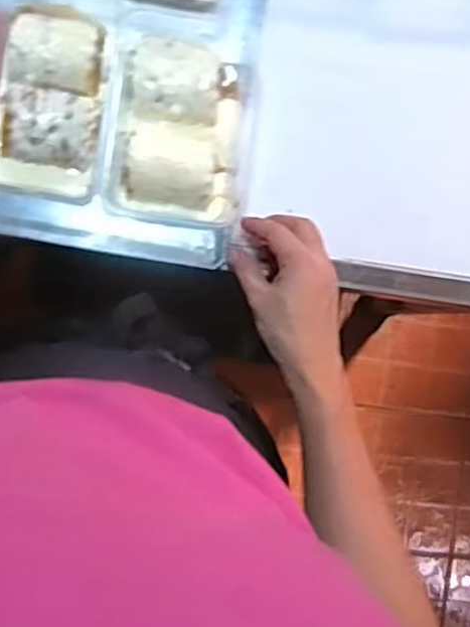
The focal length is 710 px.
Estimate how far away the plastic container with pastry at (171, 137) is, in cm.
61.1
